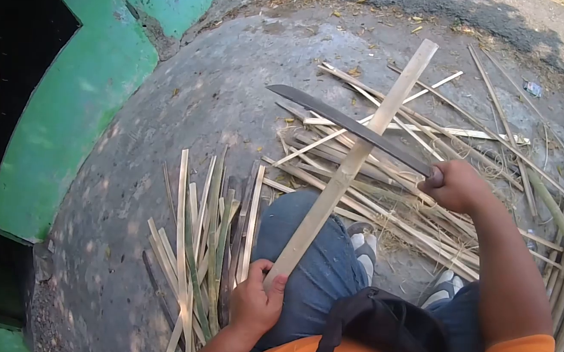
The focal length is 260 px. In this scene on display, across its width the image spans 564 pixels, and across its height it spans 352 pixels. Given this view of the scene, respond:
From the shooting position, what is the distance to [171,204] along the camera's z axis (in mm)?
985

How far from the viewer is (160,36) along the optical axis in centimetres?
148.1

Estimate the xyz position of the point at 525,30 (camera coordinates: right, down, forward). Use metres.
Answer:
(1.298, -0.893, 0.827)

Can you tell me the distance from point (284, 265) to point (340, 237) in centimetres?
11.4

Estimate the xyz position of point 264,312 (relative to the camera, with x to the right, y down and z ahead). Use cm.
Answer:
(-3.4, 20.4, 36.3)

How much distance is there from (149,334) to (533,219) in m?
1.52

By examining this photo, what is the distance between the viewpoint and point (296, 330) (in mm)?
391

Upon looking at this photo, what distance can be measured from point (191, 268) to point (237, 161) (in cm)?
42.4

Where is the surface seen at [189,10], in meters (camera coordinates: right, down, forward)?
(-0.773, -1.250, 1.639)

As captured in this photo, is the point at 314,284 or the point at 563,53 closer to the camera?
the point at 314,284

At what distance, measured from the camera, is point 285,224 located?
1.405 feet

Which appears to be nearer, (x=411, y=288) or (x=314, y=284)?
(x=314, y=284)

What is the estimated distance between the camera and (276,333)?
15.36 inches

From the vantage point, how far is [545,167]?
2.096 ft

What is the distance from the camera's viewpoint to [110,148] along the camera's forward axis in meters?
1.27

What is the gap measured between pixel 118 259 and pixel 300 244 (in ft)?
3.23

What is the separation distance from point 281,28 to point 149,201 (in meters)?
1.18

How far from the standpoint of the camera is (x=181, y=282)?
2.615 feet

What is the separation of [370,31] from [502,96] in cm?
75.4

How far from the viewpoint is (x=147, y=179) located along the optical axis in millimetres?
1102

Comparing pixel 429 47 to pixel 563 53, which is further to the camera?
pixel 563 53
